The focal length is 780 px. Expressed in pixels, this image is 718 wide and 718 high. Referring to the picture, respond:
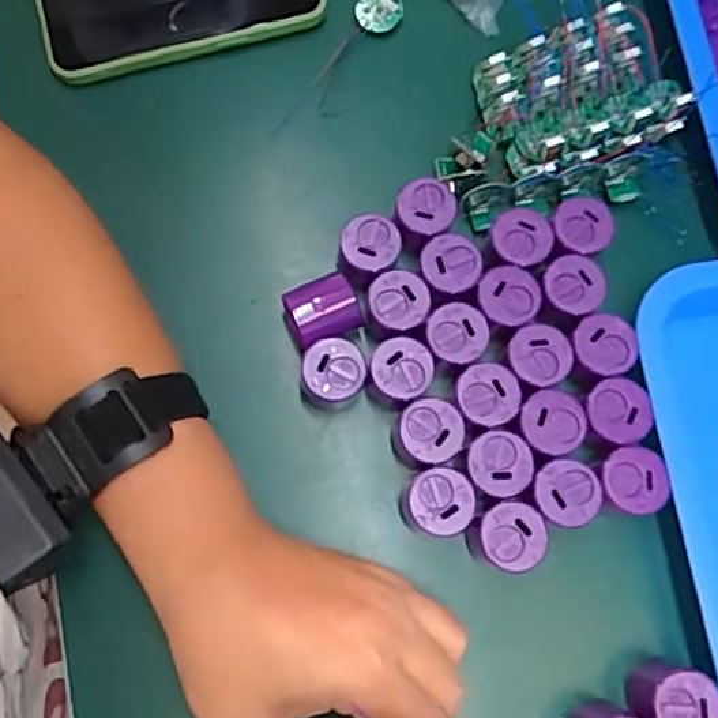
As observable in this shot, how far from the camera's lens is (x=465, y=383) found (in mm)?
347

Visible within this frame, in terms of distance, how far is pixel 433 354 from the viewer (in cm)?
35.2

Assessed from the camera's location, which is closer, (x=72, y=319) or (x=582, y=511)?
(x=72, y=319)

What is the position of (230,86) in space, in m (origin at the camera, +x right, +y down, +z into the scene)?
(-0.071, -0.150, 0.417)

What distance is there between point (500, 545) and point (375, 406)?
84 millimetres

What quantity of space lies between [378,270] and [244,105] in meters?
0.133

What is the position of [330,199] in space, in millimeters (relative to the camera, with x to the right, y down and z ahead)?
(-15, -84, 402)

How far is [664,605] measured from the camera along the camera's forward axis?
36.3cm

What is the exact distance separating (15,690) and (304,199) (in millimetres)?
252

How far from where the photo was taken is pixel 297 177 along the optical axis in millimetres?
402

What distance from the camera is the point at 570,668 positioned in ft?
1.176

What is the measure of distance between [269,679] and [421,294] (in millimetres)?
171

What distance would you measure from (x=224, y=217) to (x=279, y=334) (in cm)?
7.2

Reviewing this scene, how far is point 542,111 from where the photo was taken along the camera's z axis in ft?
1.318

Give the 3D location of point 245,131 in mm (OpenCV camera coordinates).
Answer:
(-62, -124, 412)

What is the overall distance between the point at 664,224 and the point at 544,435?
13.5 centimetres

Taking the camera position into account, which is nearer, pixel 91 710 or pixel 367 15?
pixel 91 710

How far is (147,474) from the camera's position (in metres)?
0.298

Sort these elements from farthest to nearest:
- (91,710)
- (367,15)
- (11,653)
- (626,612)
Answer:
1. (367,15)
2. (626,612)
3. (91,710)
4. (11,653)

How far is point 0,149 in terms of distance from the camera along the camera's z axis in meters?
0.316

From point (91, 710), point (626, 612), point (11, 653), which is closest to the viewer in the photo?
point (11, 653)

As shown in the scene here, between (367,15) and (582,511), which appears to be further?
(367,15)

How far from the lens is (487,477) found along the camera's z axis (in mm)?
339
